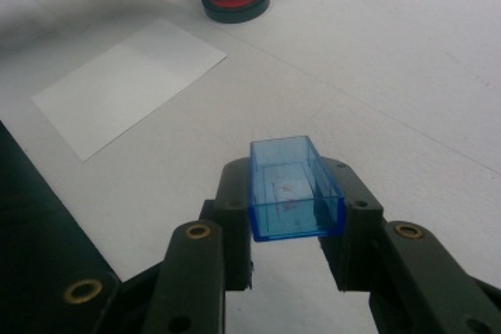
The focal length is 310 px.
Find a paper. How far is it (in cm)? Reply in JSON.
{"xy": [112, 92], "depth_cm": 26.2}
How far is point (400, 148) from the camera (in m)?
0.203
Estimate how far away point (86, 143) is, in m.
0.236
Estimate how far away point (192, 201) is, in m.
0.199
